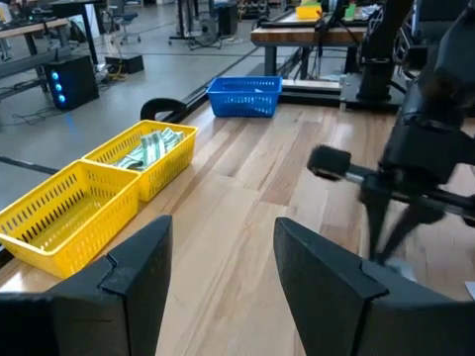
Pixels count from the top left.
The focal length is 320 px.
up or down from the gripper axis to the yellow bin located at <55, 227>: Down
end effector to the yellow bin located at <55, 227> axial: 273 millimeters
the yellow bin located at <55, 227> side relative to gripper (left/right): Left
